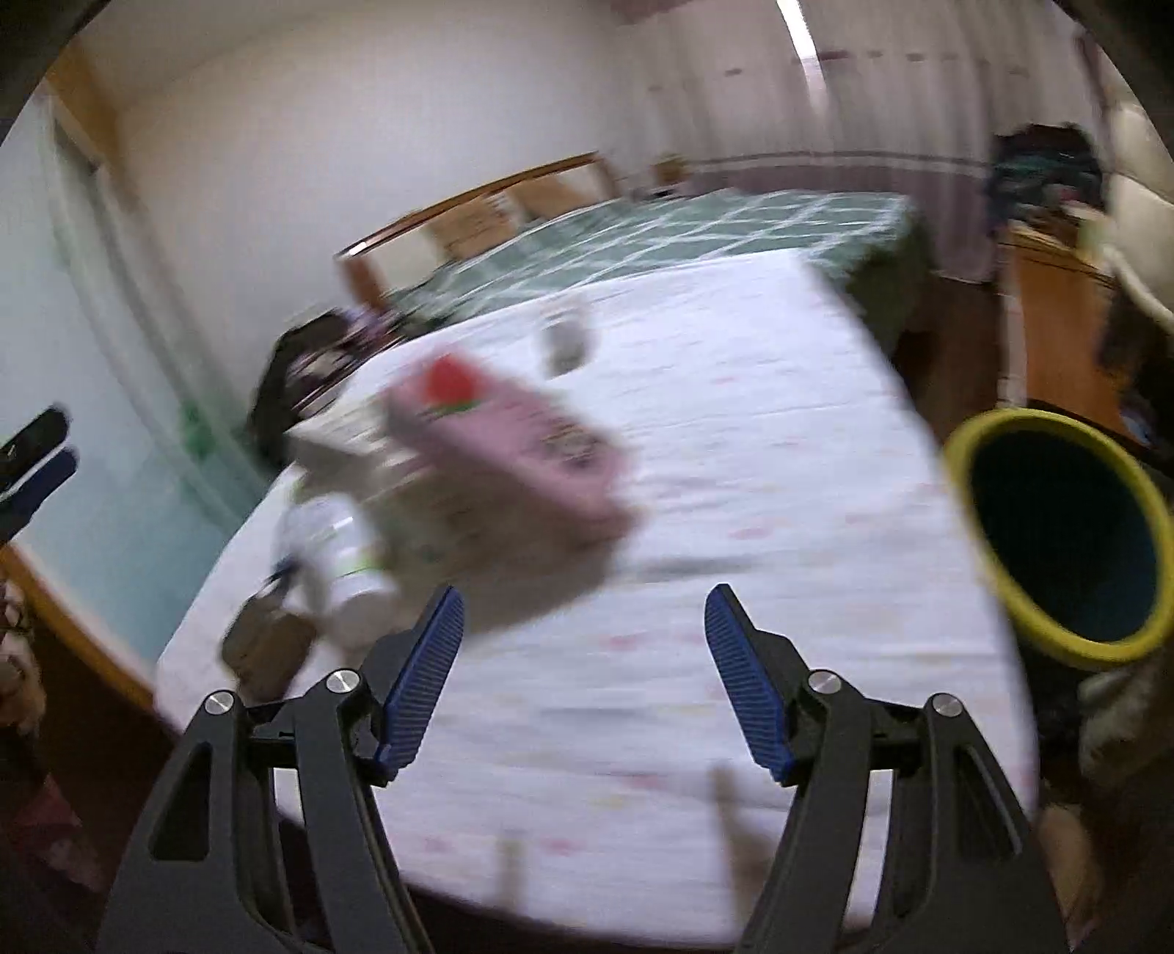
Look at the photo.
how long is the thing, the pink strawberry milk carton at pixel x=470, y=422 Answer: About 5 in
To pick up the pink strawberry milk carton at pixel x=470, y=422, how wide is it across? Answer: About 2 in
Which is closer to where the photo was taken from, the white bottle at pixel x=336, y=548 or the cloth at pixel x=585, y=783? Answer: The cloth
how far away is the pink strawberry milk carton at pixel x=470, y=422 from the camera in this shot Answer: About 8 in
